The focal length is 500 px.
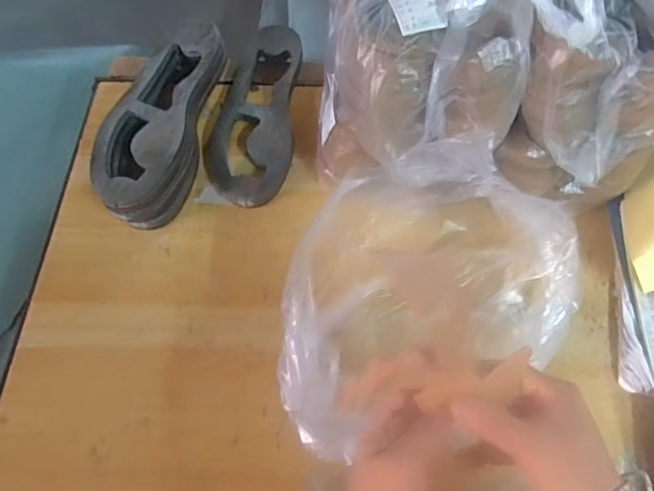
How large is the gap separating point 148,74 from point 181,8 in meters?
1.661

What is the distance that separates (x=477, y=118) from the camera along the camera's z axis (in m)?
0.490

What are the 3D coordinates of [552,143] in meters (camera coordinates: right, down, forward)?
(0.234, -0.105, 0.506)

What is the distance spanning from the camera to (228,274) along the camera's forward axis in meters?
0.621

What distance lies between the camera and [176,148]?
61.8 cm

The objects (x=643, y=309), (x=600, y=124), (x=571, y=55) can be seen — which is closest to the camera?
(x=571, y=55)

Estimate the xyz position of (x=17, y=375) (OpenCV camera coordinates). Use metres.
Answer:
(-0.347, 0.146, 0.579)

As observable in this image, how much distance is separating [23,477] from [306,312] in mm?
351

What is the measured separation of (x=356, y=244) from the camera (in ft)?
1.939

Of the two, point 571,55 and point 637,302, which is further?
point 637,302

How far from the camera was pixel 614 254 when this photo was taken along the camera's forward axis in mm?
603

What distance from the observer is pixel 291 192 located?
2.201 feet

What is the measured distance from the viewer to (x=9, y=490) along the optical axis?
20.62 inches

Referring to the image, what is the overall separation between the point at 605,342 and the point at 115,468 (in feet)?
1.846

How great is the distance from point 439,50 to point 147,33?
2.055 m

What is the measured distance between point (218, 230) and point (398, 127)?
27.7 cm

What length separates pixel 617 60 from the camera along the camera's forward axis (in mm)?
439

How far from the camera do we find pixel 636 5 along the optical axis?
459 millimetres

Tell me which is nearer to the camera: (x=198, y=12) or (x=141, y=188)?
(x=141, y=188)

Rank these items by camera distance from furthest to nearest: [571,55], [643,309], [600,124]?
[643,309] > [600,124] > [571,55]

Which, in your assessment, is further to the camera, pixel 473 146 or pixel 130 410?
pixel 130 410

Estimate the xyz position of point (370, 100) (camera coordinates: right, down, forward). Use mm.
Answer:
(43, -139, 481)

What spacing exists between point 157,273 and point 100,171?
13.7cm
